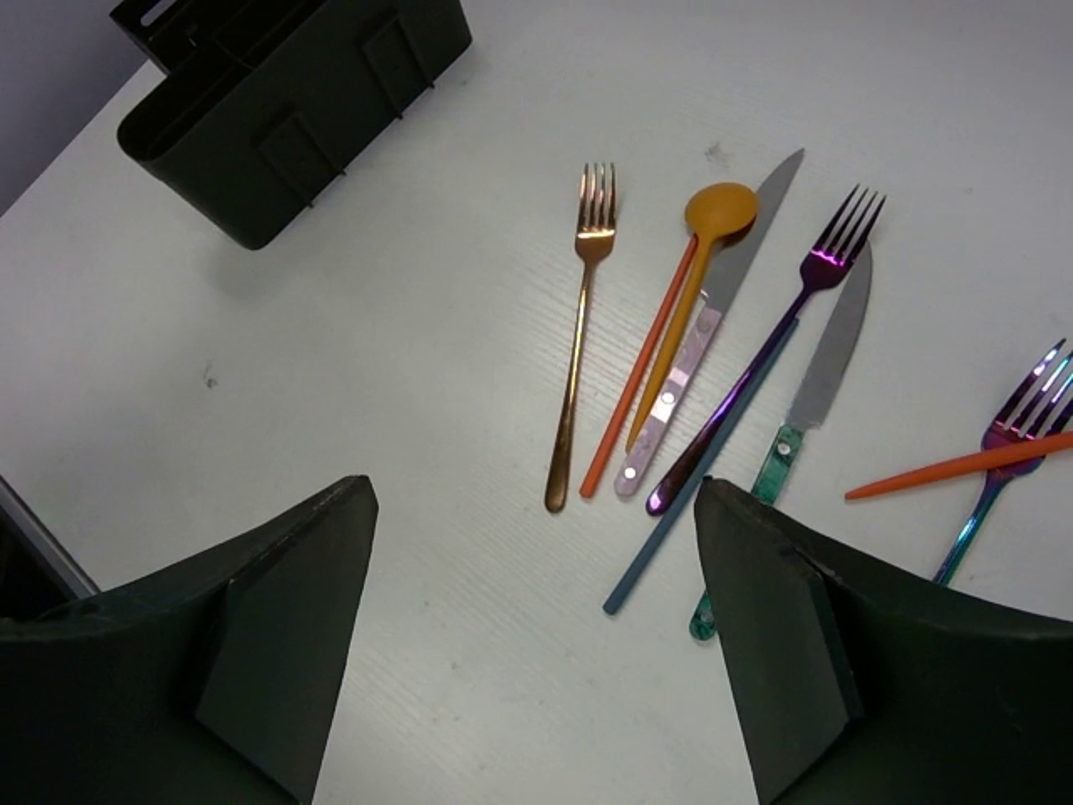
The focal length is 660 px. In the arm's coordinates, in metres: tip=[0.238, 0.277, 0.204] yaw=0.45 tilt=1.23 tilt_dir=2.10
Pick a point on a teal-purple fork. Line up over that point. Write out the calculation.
Teal-purple fork: at (1010, 428)
Where the gripper would land: (620, 581)
Offset right in the image ≈ 0.191 m
Offset up in the image ≈ 0.067 m
Image right, in the arm's axes = (cos(yaw), sin(yaw)) = (cos(0.45), sin(0.45)) = (0.900, 0.435)
Image up, in the arm's axes = (-sin(yaw), cos(yaw)) = (-0.435, 0.900)
Move = offset right · image right + offset up · image up = 0.191 · (0.900, 0.435) + 0.067 · (-0.435, 0.900) = (0.143, 0.143) m
Target = tip + move = (0.238, 0.277) + (0.143, 0.143) = (0.381, 0.420) m
Length of the move = √(0.143² + 0.143²) = 0.202 m
Already lined up (within 0.02 m)? 0.202 ≥ 0.02, so no
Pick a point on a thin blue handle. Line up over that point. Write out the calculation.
Thin blue handle: at (642, 566)
Where the gripper would land: (620, 581)
Offset right in the image ≈ 0.011 m
Offset up in the image ≈ 0.007 m
Image right, in the arm's axes = (cos(yaw), sin(yaw)) = (cos(0.45), sin(0.45)) = (0.900, 0.435)
Image up, in the arm's axes = (-sin(yaw), cos(yaw)) = (-0.435, 0.900)
Move = offset right · image right + offset up · image up = 0.011 · (0.900, 0.435) + 0.007 · (-0.435, 0.900) = (0.007, 0.011) m
Target = tip + move = (0.238, 0.277) + (0.007, 0.011) = (0.245, 0.288) m
Length of the move = √(0.007² + 0.011²) = 0.013 m
Already lined up (within 0.02 m)? 0.013 < 0.02, so yes
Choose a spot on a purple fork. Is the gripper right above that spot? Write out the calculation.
Purple fork: at (726, 405)
Where the gripper would land: (620, 581)
Offset right in the image ≈ 0.060 m
Offset up in the image ≈ 0.089 m
Image right, in the arm's axes = (cos(yaw), sin(yaw)) = (cos(0.45), sin(0.45)) = (0.900, 0.435)
Image up, in the arm's axes = (-sin(yaw), cos(yaw)) = (-0.435, 0.900)
Move = offset right · image right + offset up · image up = 0.060 · (0.900, 0.435) + 0.089 · (-0.435, 0.900) = (0.015, 0.106) m
Target = tip + move = (0.238, 0.277) + (0.015, 0.106) = (0.253, 0.383) m
Length of the move = √(0.015² + 0.106²) = 0.107 m
Lined up (within 0.02 m)? 0.107 ≥ 0.02, so no
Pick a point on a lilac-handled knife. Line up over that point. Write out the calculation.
Lilac-handled knife: at (713, 327)
Where the gripper would land: (620, 581)
Offset right in the image ≈ 0.058 m
Offset up in the image ≈ 0.133 m
Image right, in the arm's axes = (cos(yaw), sin(yaw)) = (cos(0.45), sin(0.45)) = (0.900, 0.435)
Image up, in the arm's axes = (-sin(yaw), cos(yaw)) = (-0.435, 0.900)
Move = offset right · image right + offset up · image up = 0.058 · (0.900, 0.435) + 0.133 · (-0.435, 0.900) = (-0.006, 0.145) m
Target = tip + move = (0.238, 0.277) + (-0.006, 0.145) = (0.232, 0.422) m
Length of the move = √((-0.006)² + 0.145²) = 0.145 m
Already lined up (within 0.02 m)? 0.145 ≥ 0.02, so no
